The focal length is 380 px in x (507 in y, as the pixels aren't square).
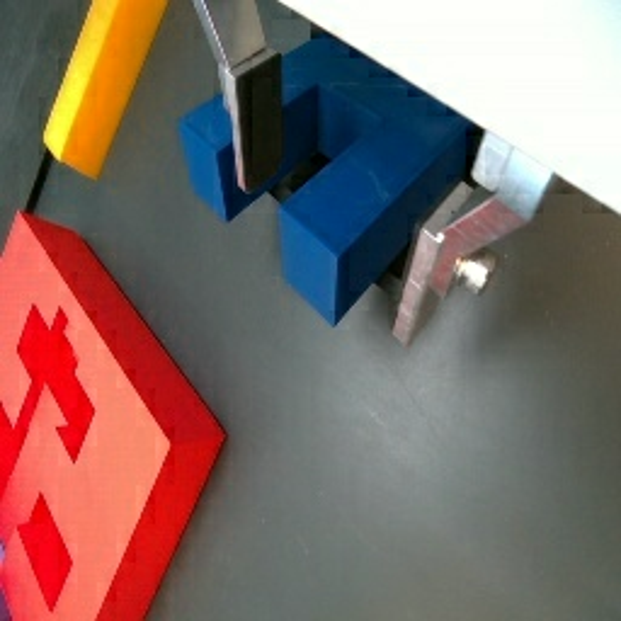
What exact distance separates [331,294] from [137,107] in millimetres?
289

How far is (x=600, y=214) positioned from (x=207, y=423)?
0.773 ft

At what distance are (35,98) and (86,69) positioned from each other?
0.106 m

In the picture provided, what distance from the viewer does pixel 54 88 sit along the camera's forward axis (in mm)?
384

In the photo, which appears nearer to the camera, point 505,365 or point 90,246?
point 505,365

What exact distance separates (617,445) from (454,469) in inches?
2.71

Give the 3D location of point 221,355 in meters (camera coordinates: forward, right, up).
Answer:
(0.271, -0.058, -0.023)

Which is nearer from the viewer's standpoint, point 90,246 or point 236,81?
point 236,81

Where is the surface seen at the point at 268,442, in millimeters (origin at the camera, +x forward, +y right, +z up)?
(246, -23, -63)

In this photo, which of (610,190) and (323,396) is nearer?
(610,190)

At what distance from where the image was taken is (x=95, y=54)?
0.317 metres

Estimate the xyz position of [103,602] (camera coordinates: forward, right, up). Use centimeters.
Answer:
(22.8, -12.1, -13.2)

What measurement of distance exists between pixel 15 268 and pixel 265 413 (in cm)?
23.3

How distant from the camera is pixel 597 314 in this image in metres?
0.173

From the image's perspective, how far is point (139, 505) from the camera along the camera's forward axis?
220 millimetres

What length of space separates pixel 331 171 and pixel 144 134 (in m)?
0.247

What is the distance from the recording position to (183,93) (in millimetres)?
317

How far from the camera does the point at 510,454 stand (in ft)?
0.603

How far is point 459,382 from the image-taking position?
0.649 feet

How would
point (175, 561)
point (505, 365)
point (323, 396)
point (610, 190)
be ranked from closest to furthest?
point (610, 190), point (505, 365), point (323, 396), point (175, 561)

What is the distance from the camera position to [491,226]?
97 millimetres

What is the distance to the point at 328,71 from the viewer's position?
0.198 meters

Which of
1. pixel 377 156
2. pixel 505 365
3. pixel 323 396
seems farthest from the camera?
pixel 323 396
